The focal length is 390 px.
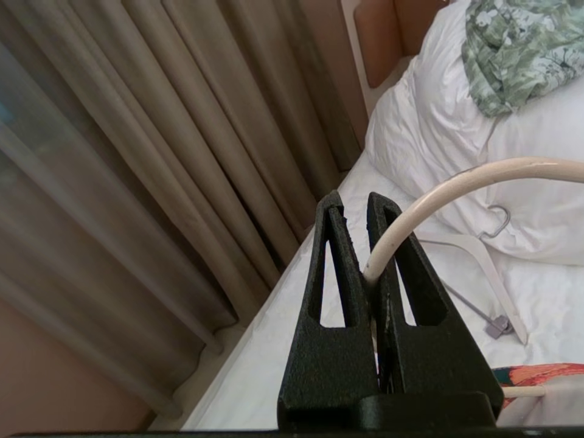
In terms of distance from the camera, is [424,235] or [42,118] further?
[42,118]

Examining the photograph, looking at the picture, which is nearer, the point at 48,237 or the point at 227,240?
the point at 48,237

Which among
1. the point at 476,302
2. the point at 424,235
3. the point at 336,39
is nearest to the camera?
the point at 476,302

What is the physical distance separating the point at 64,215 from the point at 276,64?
3.564ft

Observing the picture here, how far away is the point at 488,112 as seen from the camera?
84.0 centimetres

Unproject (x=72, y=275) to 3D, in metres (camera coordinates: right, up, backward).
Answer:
(-0.787, -0.205, -1.488)

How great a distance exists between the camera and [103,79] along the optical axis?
1318mm

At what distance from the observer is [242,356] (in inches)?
39.86

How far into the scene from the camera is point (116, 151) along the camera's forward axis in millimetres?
1550

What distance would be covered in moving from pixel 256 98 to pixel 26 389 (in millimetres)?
1418

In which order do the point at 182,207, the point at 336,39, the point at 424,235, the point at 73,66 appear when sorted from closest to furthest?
the point at 424,235 < the point at 73,66 < the point at 182,207 < the point at 336,39

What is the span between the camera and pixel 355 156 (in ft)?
7.28

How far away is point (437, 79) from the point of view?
36.90 inches

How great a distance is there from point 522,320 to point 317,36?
5.363ft

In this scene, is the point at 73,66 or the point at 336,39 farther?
the point at 336,39

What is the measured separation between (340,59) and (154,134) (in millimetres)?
987

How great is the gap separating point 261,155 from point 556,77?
1.31 meters

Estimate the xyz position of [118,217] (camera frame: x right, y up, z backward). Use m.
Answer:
(-0.666, 0.006, -1.586)

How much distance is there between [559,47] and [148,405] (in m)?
1.91

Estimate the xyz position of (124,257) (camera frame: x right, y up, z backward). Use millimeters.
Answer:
(-640, -147, -1578)

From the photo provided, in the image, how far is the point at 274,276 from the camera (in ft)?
6.32

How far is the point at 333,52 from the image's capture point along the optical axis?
1934 mm

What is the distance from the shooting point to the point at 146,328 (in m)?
1.70
